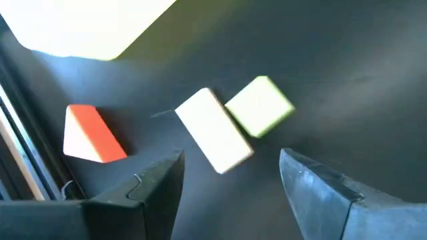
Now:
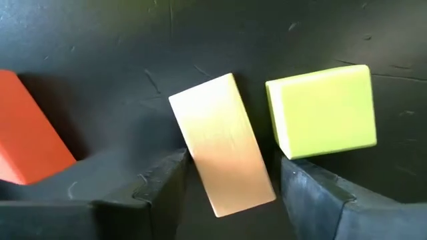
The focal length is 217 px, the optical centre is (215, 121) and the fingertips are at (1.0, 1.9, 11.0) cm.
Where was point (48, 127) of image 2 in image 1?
[110, 135]
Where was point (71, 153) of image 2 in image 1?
[123, 151]
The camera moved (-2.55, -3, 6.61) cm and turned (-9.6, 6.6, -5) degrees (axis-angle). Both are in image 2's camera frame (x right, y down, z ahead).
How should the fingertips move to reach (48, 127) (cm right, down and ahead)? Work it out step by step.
In image 1: (110, 135)
Lens distortion: small
With the camera's turn undone = (110, 135) rotated by (9.6, -6.6, 5) degrees = (77, 87)
Parallax in y = 87 - 127 = -40 px
Pixels from centre = 87 - 121 = -34 px
Depth = (focal length * move down - pixels from centre * move ahead) / parallax = (217 * (-3) - (-34) * 6.61) / (-40) = (-651 - (-224.74)) / (-40) = -426.26 / (-40) = 10.7 cm
Right of the camera = (x - centre x) * depth / focal length = (48 - 215) * 10.7 / 217 = -8.2 cm
Down from the camera = (y - centre y) * depth / focal length = (127 - 121) * 10.7 / 217 = 0.3 cm
From the fingertips = (right, down, depth) - fingertips = (-8.2, 0.3, 10.7) - (1.0, 1.9, 11.0) = (-9.2, -1.6, -0.3) cm
Between the fingers? no
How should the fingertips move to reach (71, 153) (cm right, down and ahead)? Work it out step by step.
In image 1: (123, 151)
Lens distortion: small
With the camera's turn undone = (123, 151) rotated by (9.6, -6.6, 5) degrees = (92, 105)
Parallax in y = 105 - 153 = -48 px
Pixels from centre = 105 - 121 = -16 px
Depth = (focal length * move down - pixels from centre * move ahead) / parallax = (217 * (-3) - (-16) * 6.61) / (-48) = (-651 - (-105.76)) / (-48) = -545.24 / (-48) = 11.4 cm
Right of the camera = (x - centre x) * depth / focal length = (71 - 215) * 11.4 / 217 = -7.6 cm
Down from the camera = (y - centre y) * depth / focal length = (153 - 121) * 11.4 / 217 = 1.7 cm
From the fingertips = (right, down, depth) - fingertips = (-7.6, 1.7, 11.4) - (1.0, 1.9, 11.0) = (-8.6, -0.2, 0.4) cm
Between the fingers? no
